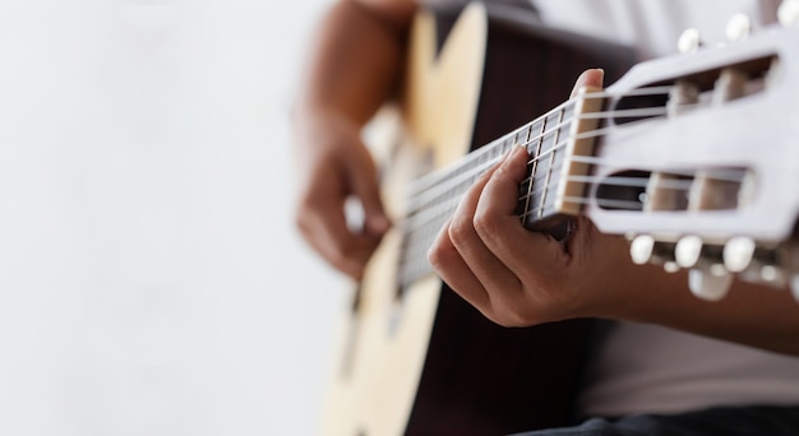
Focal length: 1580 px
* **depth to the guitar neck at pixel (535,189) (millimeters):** 1126
